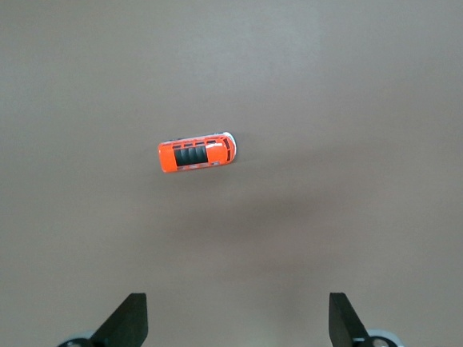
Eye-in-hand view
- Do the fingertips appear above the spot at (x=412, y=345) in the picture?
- Yes.
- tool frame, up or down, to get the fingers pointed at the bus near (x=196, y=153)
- Shift up.
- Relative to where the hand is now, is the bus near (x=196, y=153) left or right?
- Left, no doubt.
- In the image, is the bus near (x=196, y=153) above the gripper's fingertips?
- Yes.
